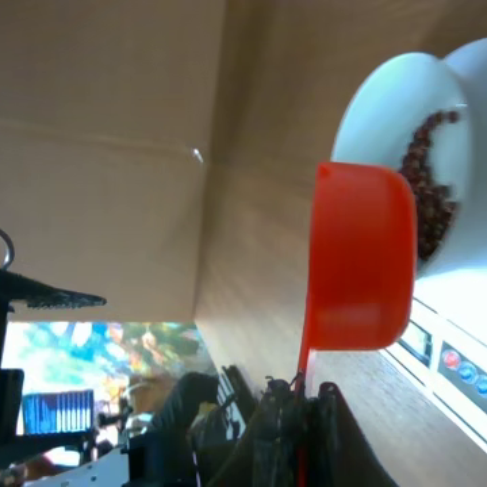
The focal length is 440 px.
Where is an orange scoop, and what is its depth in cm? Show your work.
Location: (361, 229)
Endpoints: (354, 349), (370, 165)
Apparent span = sqrt((370 - 354)^2 + (349 - 165)^2) = 185 px
Actual span: about 4.8 cm
Depth = focal length * actual span / apparent span = 440 * 4.8 / 185 = 11.4 cm
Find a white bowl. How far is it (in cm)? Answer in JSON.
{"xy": [413, 88], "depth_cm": 23.9}
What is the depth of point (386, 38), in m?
0.384
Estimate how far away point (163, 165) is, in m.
0.957
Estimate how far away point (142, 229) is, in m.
0.976
